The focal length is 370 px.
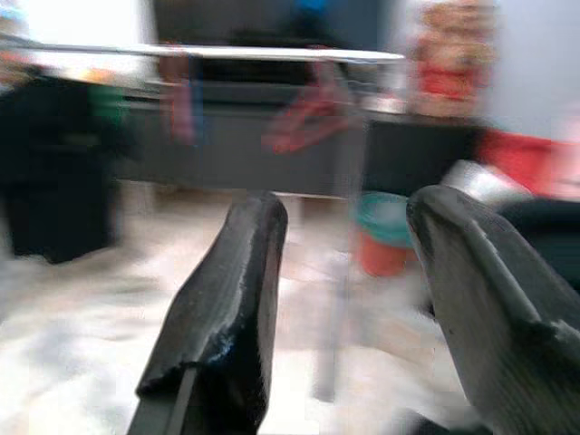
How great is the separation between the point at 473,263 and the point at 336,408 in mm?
957

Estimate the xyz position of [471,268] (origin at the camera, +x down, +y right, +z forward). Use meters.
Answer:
(0.010, 0.035, 0.069)

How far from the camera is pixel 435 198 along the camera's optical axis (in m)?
0.09

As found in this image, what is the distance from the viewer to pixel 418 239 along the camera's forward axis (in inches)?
3.85

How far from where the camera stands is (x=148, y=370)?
61 mm

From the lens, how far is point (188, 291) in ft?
0.21

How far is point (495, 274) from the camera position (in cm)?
6.3

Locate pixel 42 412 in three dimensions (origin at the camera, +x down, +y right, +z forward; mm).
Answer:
(476, -597, 883)

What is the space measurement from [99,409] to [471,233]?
107.0 cm

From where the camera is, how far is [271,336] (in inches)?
2.82

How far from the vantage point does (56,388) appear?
938 mm

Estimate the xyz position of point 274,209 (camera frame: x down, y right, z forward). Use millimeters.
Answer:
(-1, -3, 84)

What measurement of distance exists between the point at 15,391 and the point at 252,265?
1.19 metres

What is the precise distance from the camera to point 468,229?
0.07 metres

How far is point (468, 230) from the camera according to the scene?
71mm
